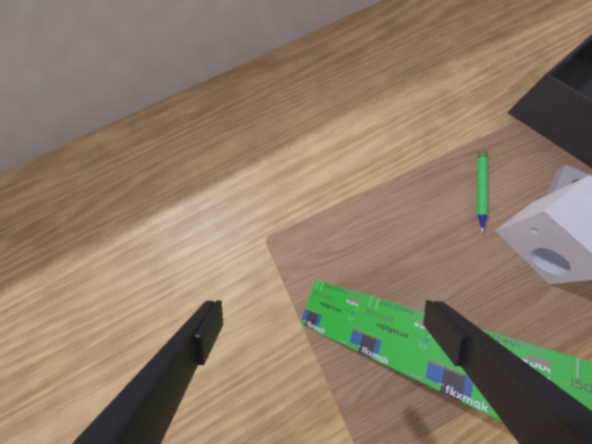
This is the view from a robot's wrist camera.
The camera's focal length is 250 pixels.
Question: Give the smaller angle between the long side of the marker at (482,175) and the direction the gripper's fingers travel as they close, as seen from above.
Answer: 76°

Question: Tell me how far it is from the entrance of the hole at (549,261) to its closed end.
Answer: 2.2 centimetres

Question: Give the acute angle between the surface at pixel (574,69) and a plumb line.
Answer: 90°

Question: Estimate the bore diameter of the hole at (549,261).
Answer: 3.8 centimetres

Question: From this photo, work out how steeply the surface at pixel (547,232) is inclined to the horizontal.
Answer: 90°

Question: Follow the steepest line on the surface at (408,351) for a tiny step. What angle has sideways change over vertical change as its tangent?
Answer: 54°

